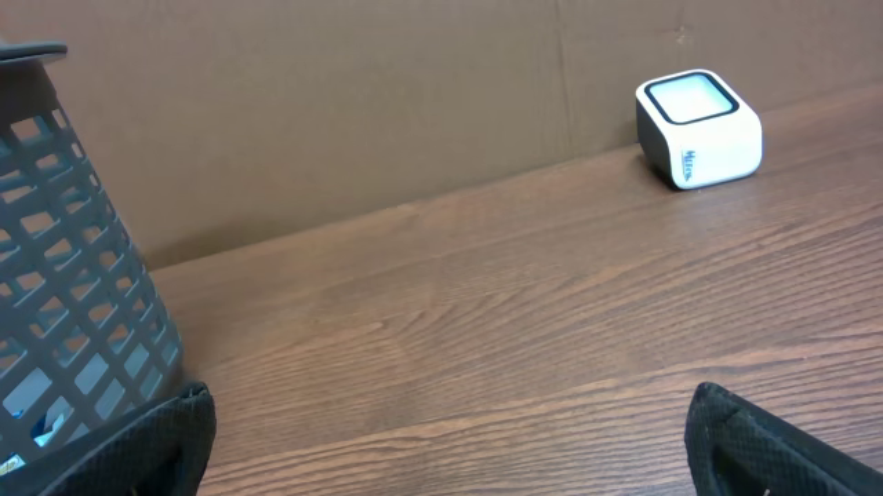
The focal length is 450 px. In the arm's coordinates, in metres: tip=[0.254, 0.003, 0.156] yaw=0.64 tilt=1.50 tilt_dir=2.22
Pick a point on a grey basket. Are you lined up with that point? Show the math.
Grey basket: at (90, 339)
Where the gripper would land if it went straight down: below the picture
Error right in the picture ~ -0.261 m
Error up in the picture ~ 0.164 m
Picture right, in the arm's axes = (cos(yaw), sin(yaw)) = (cos(0.64), sin(0.64)) = (0.802, 0.597)
Picture up, in the arm's axes = (-sin(yaw), cos(yaw)) = (-0.597, 0.802)
Move = error right * picture right + error up * picture up = -0.261 * (0.802, 0.597) + 0.164 * (-0.597, 0.802) = (-0.307, -0.024) m
New position = tip + move = (0.254, 0.003) + (-0.307, -0.024) = (-0.053, -0.021) m
Length of the move = sqrt((-0.307)**2 + (-0.024)**2) = 0.308 m
Lined up (within 0.02 m)? 0.308 >= 0.02, so no
